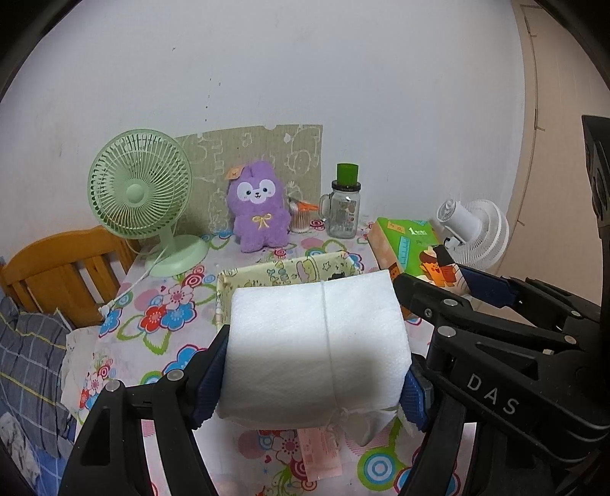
Suppose a robot labels objects in order along a horizontal pass, and the green lid gets a later label than the green fan. Did it start at the right or left?
left
To focus on the green fan instead of the purple plush, should a photographer set the lens nearer or farther?
nearer
Is the green fan lost if only the right half of the frame is kept?
yes
Under the rule 'ignore the green fan unless it is the farther of it and the green lid from the lens', is the green fan ignored?
yes
